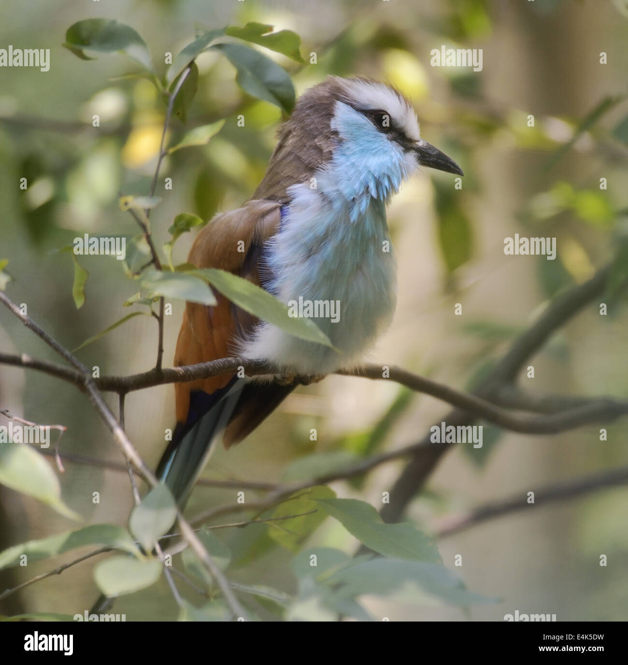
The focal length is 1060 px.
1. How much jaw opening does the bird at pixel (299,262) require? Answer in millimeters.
95 millimeters.
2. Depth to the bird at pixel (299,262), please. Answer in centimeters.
48.1 centimeters.
